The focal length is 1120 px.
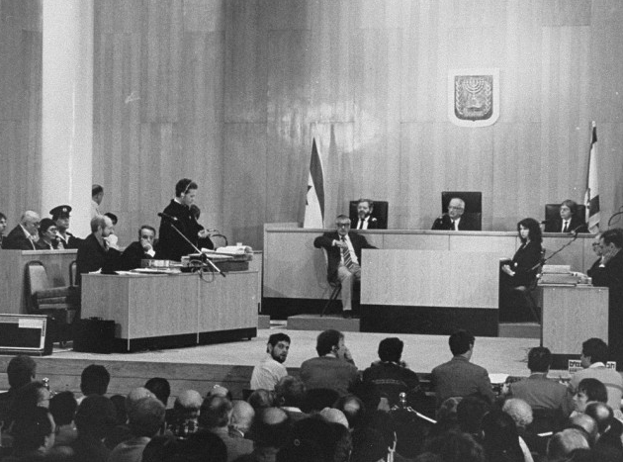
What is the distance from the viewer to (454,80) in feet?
45.4

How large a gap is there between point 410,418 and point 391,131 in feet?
29.8

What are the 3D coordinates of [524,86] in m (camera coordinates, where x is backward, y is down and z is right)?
(-13.67, -1.76, 2.60)

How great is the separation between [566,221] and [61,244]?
538cm

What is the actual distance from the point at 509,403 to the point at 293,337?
5.64 meters

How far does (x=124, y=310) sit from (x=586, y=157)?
687 centimetres

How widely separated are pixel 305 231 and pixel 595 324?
4.38 meters

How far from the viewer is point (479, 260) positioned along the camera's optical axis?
33.7ft

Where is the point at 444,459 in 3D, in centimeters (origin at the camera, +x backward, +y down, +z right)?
(-403, 82, 48)

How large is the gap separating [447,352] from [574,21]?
5961 mm

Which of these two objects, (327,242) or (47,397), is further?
(327,242)

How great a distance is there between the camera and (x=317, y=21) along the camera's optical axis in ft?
46.7

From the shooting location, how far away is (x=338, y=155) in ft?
46.5

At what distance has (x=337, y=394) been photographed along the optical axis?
5.36 meters

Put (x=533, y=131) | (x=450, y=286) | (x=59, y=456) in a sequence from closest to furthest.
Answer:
1. (x=59, y=456)
2. (x=450, y=286)
3. (x=533, y=131)

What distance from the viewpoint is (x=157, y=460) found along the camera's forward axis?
154 inches

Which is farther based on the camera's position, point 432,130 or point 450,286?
point 432,130

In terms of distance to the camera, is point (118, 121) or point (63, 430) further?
point (118, 121)

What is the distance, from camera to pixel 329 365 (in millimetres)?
6306

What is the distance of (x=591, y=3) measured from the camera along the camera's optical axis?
13.5 meters

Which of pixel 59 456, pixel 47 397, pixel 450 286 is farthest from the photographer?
pixel 450 286

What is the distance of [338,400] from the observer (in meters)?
5.21

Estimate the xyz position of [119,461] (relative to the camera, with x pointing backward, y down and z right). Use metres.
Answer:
(-4.23, 0.86, -0.72)
